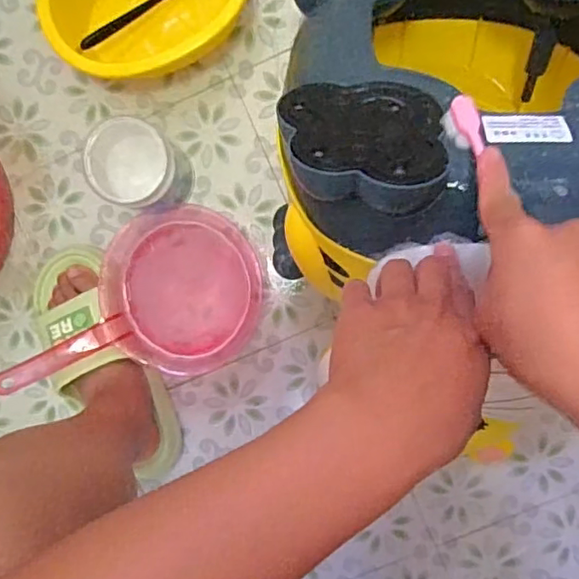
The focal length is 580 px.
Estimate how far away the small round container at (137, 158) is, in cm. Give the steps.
Opposite edges: (82, 164), (190, 164)
Physical size ≈ 10.9 cm
Size in pixels = 190 - 82 = 108 px
Depth = focal length · physical size / size in pixels = 580 · 10.9 / 108 = 58.5 cm
